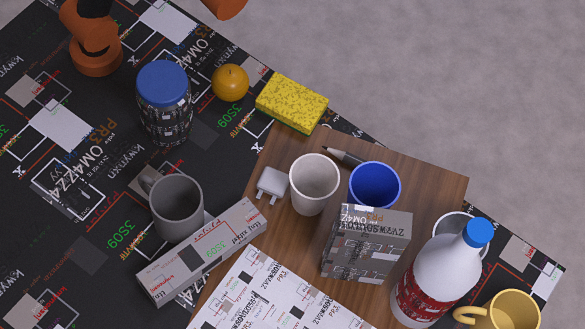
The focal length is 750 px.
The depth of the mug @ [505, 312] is 107.8 centimetres.
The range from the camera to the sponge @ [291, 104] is 116.9 centimetres.
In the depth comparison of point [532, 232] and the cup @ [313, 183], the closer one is the cup @ [313, 183].
